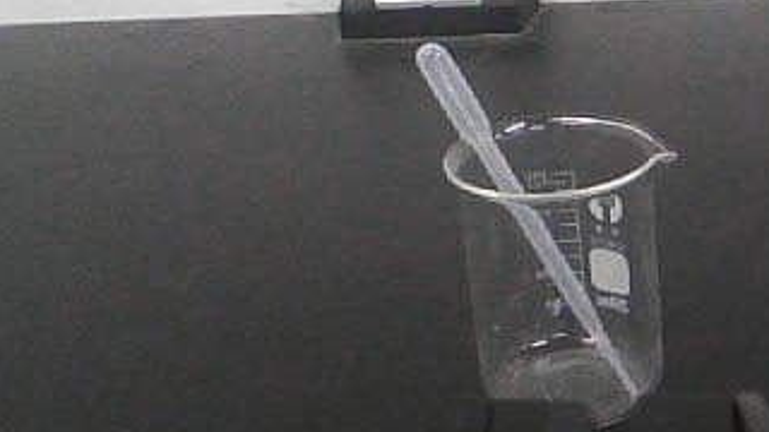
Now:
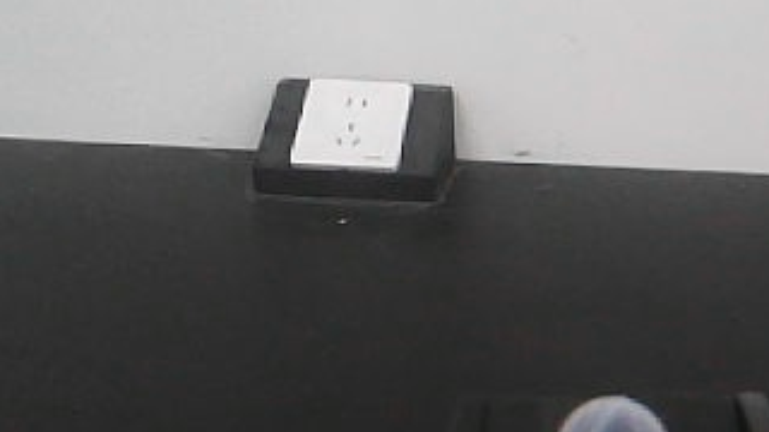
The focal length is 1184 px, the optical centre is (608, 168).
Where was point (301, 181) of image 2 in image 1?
[386, 22]
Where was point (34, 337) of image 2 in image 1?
[131, 146]
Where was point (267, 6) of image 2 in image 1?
out of view
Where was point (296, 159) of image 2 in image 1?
[380, 1]
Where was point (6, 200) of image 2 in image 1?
[102, 60]
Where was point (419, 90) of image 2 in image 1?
out of view
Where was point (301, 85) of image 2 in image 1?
out of view
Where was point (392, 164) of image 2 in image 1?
out of view
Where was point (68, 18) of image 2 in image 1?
out of view
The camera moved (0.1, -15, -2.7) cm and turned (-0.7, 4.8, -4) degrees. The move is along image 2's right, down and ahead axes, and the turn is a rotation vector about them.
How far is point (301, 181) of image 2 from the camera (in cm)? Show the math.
Same point in image 1: (386, 22)
Lens distortion: small
Corrected for the turn = (386, 22) rotated by (0.7, -4.8, 4) degrees = (293, -15)
Disparity in y = -15 - 181 = -196 px
Pixels from centre = -15 - 168 = -183 px
Depth = (focal length * move down - pixels from centre * move ahead) / disparity = (1184 * (-15) - (-183) * (-2.7)) / (-196) = (-17760 - 494.1) / (-196) = -18254.1 / (-196) = 93.1 cm
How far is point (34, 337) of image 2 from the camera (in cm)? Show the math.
Same point in image 1: (131, 146)
Lens distortion: small
Corrected for the turn = (131, 146) rotated by (0.7, -4.8, 4) degrees = (15, 92)
Disparity in y = 92 - 337 = -245 px
Pixels from centre = 92 - 168 = -76 px
Depth = (focal length * move down - pixels from centre * move ahead) / disparity = (1184 * (-15) - (-76) * (-2.7)) / (-245) = (-17760 - 205.2) / (-245) = -17965.2 / (-245) = 73.3 cm
